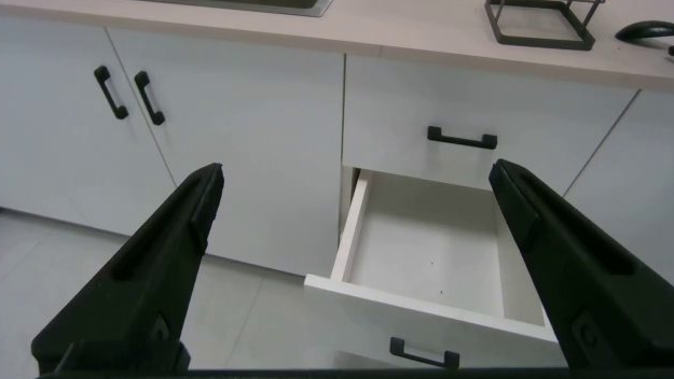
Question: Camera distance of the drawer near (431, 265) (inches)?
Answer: 27.2 in

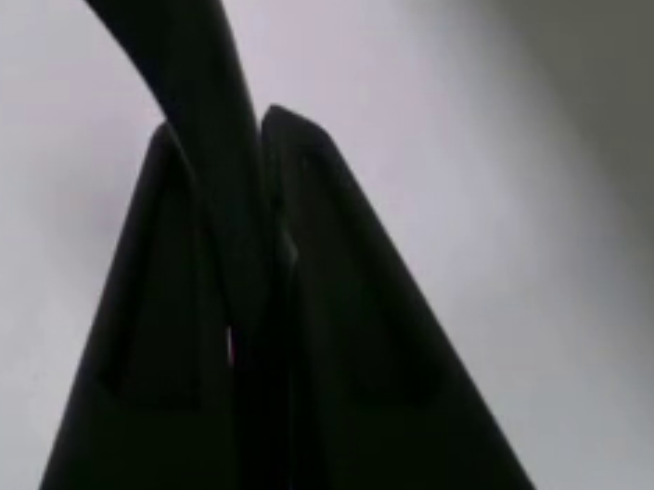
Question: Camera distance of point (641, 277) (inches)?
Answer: 10.9 in

